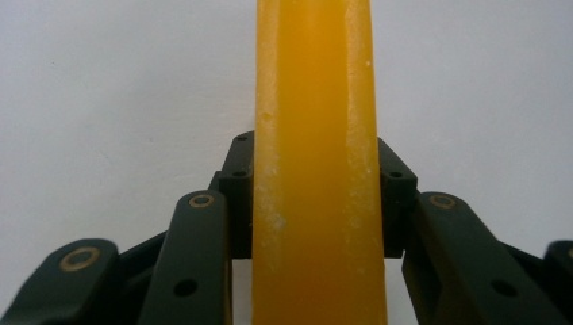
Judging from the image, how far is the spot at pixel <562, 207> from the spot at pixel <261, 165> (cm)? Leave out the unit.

16.1

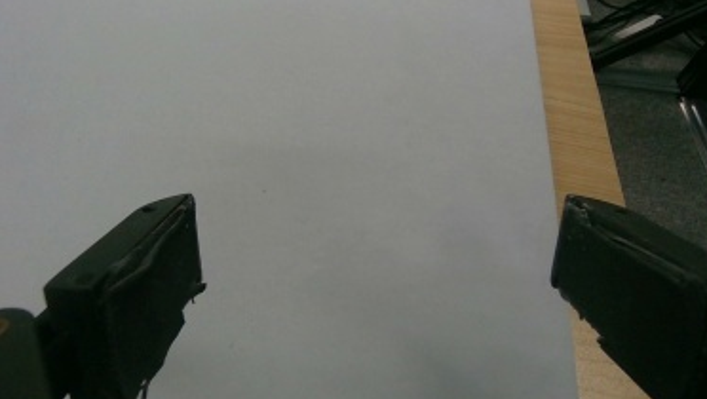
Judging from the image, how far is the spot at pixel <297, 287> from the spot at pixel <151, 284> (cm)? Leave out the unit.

7.8

